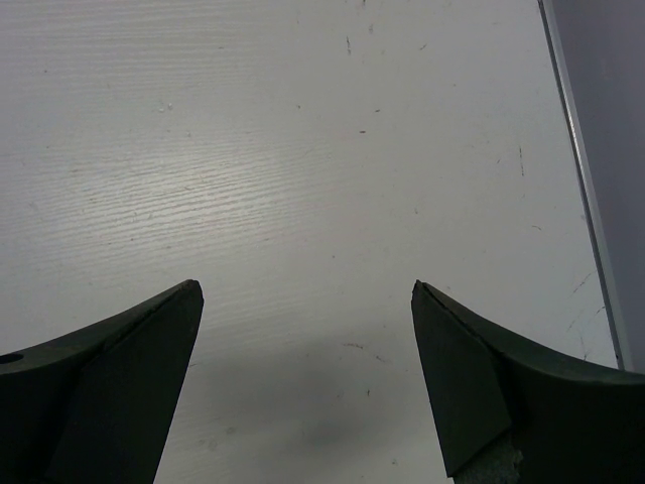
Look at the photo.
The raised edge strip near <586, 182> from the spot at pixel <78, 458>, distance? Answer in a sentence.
distance from the raised edge strip near <586, 182> to the spot at pixel <78, 458> is roughly 41.1cm

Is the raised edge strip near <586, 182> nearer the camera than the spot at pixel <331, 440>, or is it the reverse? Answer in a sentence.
Comparing the raised edge strip near <586, 182> and the spot at pixel <331, 440>, the smaller distance from the camera belongs to the spot at pixel <331, 440>.

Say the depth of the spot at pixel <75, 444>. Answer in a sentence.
Judging by eye, the spot at pixel <75, 444> is 7.4cm from the camera.

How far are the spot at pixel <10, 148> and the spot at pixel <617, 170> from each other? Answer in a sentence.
The Euclidean distance from the spot at pixel <10, 148> to the spot at pixel <617, 170> measures 49.3cm.

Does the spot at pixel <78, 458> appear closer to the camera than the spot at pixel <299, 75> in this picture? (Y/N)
Y

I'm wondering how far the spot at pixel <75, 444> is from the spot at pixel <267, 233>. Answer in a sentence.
The distance separating the spot at pixel <267, 233> and the spot at pixel <75, 444> is roughly 21.3cm.

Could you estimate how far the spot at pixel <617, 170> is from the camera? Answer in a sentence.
In camera coordinates, the spot at pixel <617, 170> has a depth of 36.9cm.

